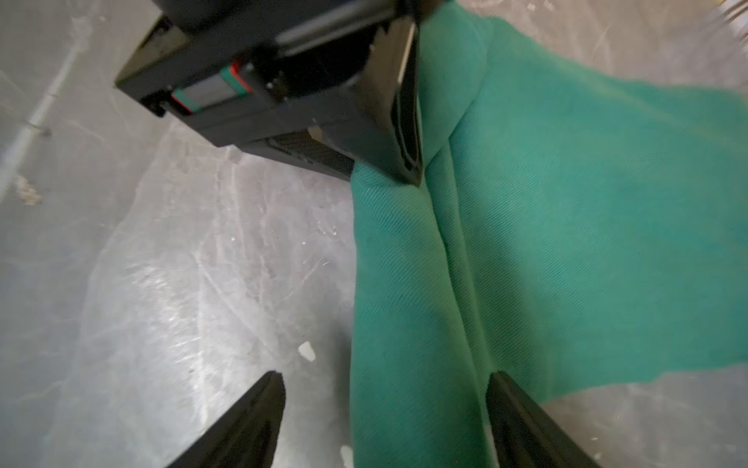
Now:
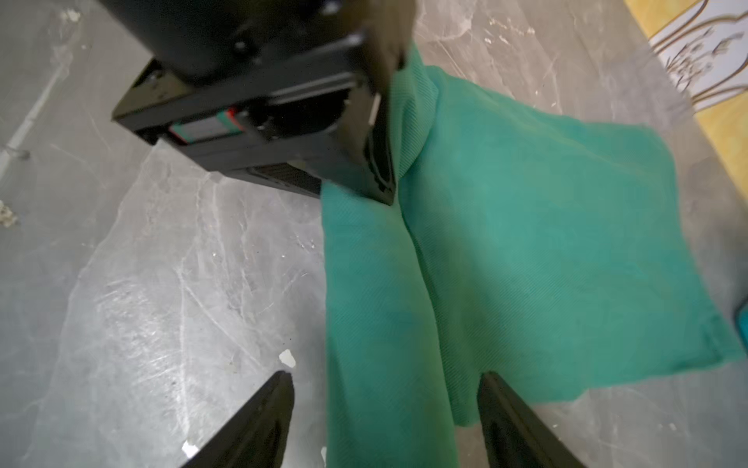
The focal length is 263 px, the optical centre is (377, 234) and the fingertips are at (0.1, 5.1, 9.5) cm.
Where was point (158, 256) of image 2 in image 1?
[176, 239]
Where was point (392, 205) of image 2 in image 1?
[419, 187]
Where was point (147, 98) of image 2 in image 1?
[149, 57]
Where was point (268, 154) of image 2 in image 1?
[281, 120]
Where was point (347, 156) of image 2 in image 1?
[371, 118]
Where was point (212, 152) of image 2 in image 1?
[221, 121]
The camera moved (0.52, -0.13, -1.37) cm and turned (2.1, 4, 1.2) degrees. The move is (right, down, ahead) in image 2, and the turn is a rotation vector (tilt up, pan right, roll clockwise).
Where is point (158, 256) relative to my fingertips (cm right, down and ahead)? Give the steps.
Same point in image 1: (176, 239)
Lens distortion: small
Corrected for the turn = (176, 239) rotated by (-2.1, -4, -1.2) degrees = (145, 254)
Parallax in x = 145 - 158 = -13 px
Pixels from centre = 145 - 377 = -232 px
Depth = (focal length * move right - pixels from centre * move ahead) / parallax = (263 * 0.52 - (-232) * (-1.37)) / (-13) = (136.76 - 317.84) / (-13) = -181.08 / (-13) = 13.9 cm
Right of the camera = (x - centre x) * depth / focal length = (158 - 377) * 13.9 / 263 = -11.6 cm
Down from the camera = (y - centre y) * depth / focal length = (256 - 234) * 13.9 / 263 = 1.2 cm
From the fingertips = (right, down, depth) - fingertips = (-11.6, 1.2, 13.9) - (0.1, 5.1, 9.5) = (-11.7, -3.9, 4.4) cm
Between the fingers? no
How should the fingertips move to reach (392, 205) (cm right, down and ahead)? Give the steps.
Same point in image 1: (419, 187)
Lens distortion: small
Corrected for the turn = (419, 187) rotated by (-2.1, -4, -1.2) degrees = (399, 197)
Parallax in y = 197 - 205 = -8 px, too small to triangulate
Depth by eye ~ 14.8 cm
Right of the camera = (x - centre x) * depth / focal length = (392 - 377) * 14.8 / 263 = 0.8 cm
Down from the camera = (y - centre y) * depth / focal length = (205 - 234) * 14.8 / 263 = -1.6 cm
From the fingertips = (right, down, depth) - fingertips = (0.8, -1.6, 14.8) - (0.1, 5.1, 9.5) = (0.7, -6.7, 5.3) cm
Between the fingers? no
